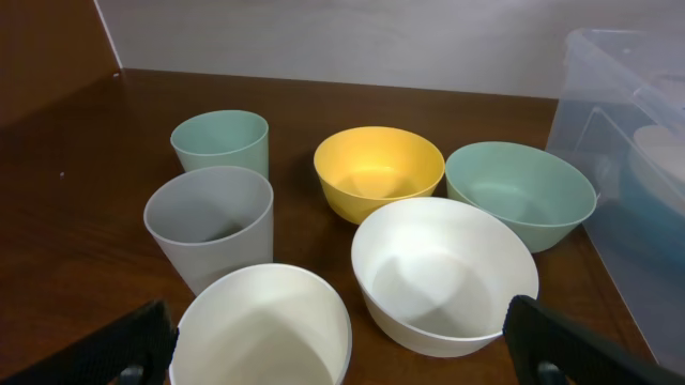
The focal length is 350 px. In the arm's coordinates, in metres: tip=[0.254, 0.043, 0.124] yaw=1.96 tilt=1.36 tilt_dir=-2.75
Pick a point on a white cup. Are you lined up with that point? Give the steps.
White cup: pixel (208, 215)
Going straight down, the gripper lands: below the picture
Gap right in the picture: about -0.101 m
Gap up in the picture: about 0.140 m
Picture right, in the arm's axes = (cos(yaw), sin(yaw)) = (cos(1.96), sin(1.96)) = (-0.379, 0.925)
Picture up, in the arm's axes = (-sin(yaw), cos(yaw)) = (-0.925, -0.379)
Move = gap right * picture right + gap up * picture up = -0.101 * (-0.379, 0.925) + 0.140 * (-0.925, -0.379) = (-0.091, -0.146) m
Goal = tip + move = (0.254, 0.043) + (-0.091, -0.146) = (0.163, -0.103) m
Distance to move = sqrt((-0.091)^2 + (-0.146)^2) = 0.172 m
Lined up (within 0.02 m)? 0.172 >= 0.02, so no
